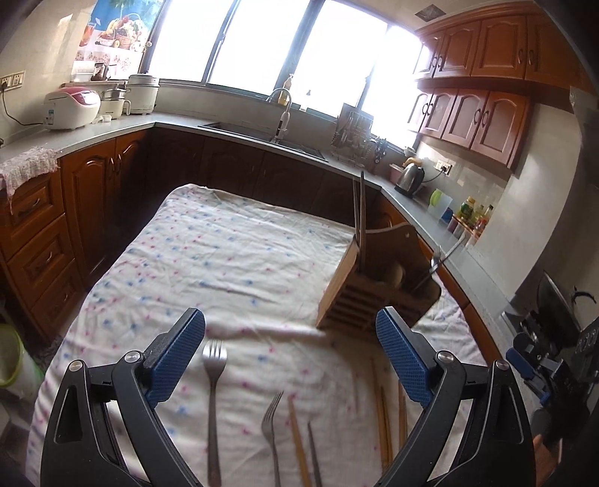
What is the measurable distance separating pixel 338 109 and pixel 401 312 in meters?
1.861

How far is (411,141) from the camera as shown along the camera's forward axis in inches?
69.37

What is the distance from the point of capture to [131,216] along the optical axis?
3.844 ft

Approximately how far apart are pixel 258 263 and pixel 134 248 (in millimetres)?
226

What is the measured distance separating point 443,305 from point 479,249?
1.911 ft

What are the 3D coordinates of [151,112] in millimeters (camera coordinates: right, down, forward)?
(-1015, -983, 1277)

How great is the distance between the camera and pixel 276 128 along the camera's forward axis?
1.618 meters

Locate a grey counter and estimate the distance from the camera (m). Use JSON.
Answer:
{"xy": [112, 127], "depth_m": 0.767}

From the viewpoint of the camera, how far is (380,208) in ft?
4.028

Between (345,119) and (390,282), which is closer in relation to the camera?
(390,282)

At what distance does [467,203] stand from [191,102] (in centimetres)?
210.9

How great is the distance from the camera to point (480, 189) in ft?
3.376

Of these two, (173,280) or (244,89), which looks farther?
(244,89)

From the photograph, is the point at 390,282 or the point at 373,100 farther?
the point at 373,100

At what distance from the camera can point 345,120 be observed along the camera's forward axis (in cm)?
141.3

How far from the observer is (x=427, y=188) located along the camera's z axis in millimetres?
1552

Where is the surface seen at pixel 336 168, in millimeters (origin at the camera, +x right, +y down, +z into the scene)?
(267, -432, 1229)

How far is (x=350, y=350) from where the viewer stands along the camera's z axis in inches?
12.34
